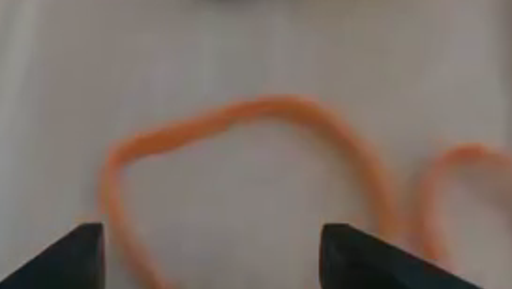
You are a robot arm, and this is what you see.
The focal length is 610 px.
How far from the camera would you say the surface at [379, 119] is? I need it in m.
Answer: approximately 0.153 m
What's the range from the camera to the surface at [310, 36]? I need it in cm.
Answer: approximately 15.7 cm
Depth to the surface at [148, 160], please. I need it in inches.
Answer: approximately 5.1 in
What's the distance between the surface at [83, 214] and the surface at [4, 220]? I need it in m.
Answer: approximately 0.016 m
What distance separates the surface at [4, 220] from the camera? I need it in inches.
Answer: approximately 4.5 in
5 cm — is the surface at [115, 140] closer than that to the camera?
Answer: no
